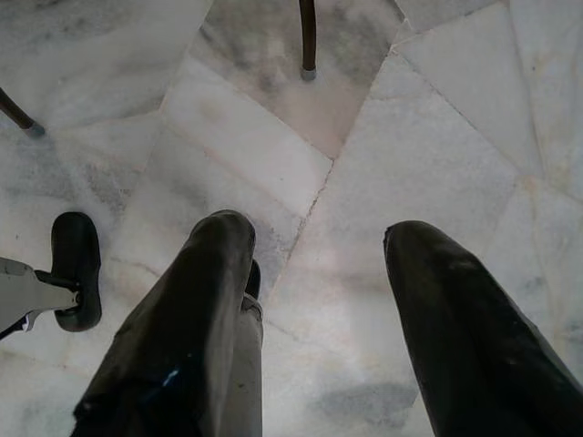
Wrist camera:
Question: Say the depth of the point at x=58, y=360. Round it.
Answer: 25 in

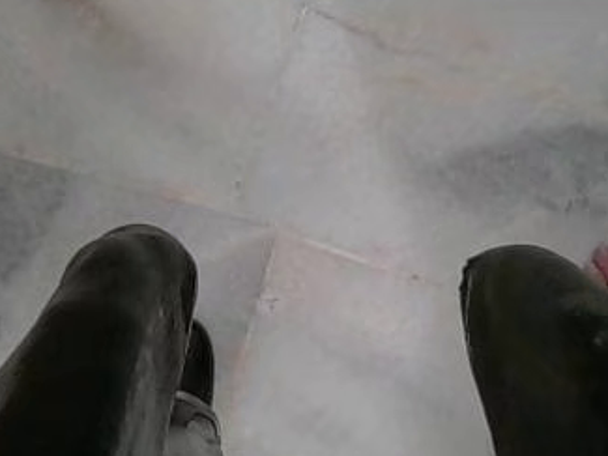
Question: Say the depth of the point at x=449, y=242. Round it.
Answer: 27 in

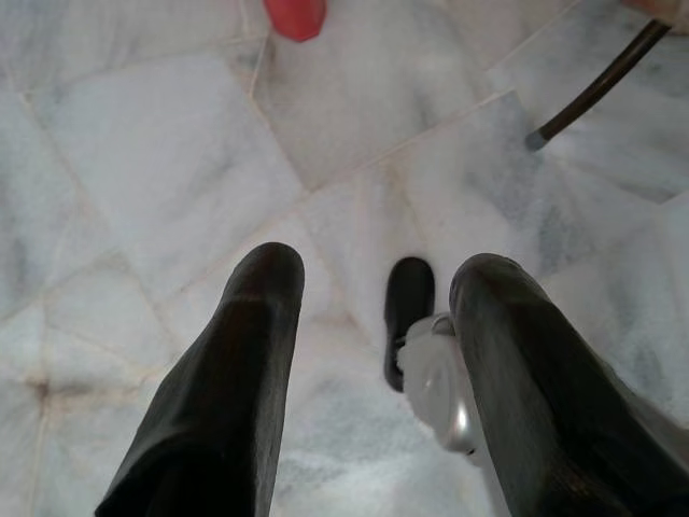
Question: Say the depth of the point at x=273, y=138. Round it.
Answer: 26 in

